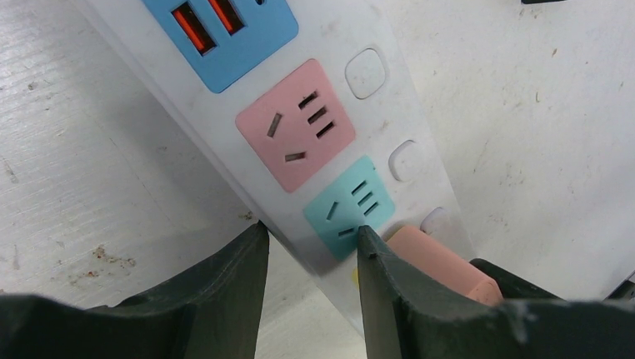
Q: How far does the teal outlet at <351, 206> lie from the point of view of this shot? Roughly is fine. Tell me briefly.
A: The teal outlet at <351, 206> is at a depth of 14 cm.
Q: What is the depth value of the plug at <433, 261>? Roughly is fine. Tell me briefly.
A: From the viewpoint of this photo, the plug at <433, 261> is 14 cm away.
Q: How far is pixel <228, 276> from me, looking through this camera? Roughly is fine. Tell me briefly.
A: In camera coordinates, pixel <228, 276> has a depth of 9 cm.
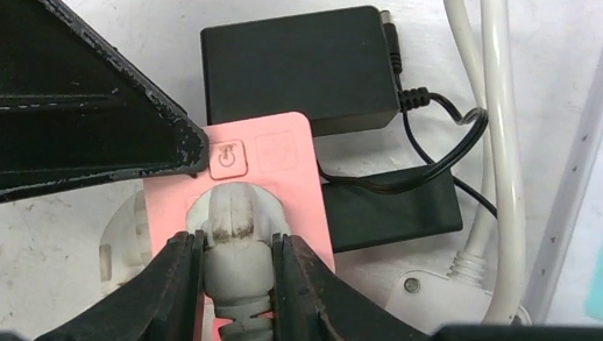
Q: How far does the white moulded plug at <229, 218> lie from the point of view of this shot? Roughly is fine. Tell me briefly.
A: The white moulded plug at <229, 218> is at a depth of 14 cm.
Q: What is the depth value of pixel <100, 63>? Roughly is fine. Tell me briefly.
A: From the viewpoint of this photo, pixel <100, 63> is 14 cm away.
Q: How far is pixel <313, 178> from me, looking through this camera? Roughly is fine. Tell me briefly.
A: In camera coordinates, pixel <313, 178> has a depth of 17 cm.
